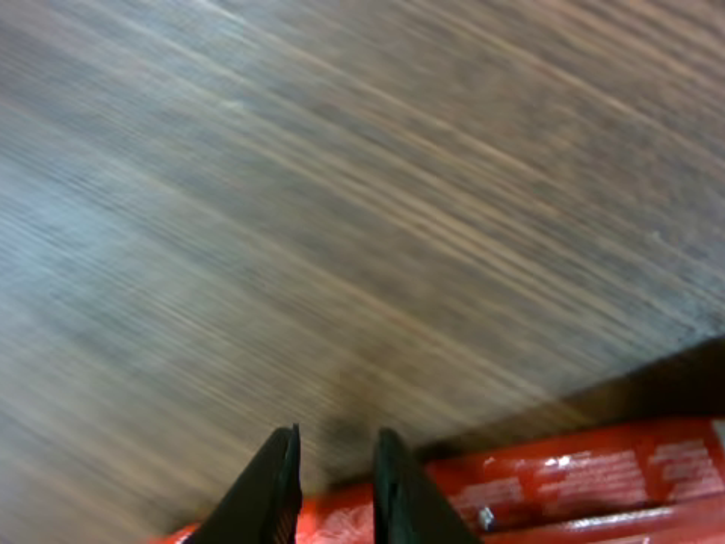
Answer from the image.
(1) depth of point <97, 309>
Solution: 4.1 inches
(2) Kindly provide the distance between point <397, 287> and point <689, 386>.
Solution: 2.2 inches
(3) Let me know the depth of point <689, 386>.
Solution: 3.6 inches
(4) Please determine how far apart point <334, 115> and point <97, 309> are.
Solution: 2.7 inches
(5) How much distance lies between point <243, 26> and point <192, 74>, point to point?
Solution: 0.5 inches
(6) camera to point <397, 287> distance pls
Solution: 3.7 inches
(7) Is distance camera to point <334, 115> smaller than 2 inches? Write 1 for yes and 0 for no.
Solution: 0
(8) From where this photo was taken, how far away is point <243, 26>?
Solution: 3.2 inches
